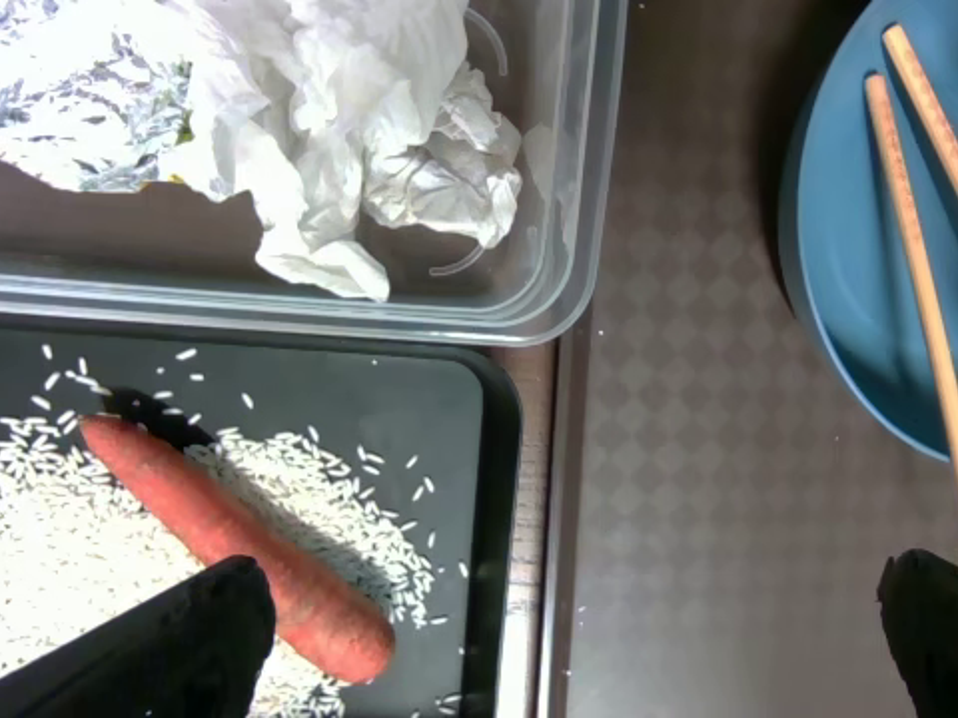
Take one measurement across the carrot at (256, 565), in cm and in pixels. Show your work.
True span ≈ 13.1 cm
Endpoints: (83, 431), (386, 666)
Span in the image = √((386 − 83)² + (666 − 431)²) = 383 px
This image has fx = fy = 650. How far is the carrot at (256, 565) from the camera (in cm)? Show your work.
Depth = focal length × true span ÷ span in the image = 650 × 13.1 ÷ 383 = 22.2 cm
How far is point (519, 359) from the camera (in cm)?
25.5
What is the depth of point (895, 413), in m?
0.256
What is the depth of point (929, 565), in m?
0.086
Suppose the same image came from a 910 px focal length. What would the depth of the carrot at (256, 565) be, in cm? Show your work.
Depth = focal length × true span ÷ span in the image = 910 × 13.1 ÷ 383 = 31.1 cm
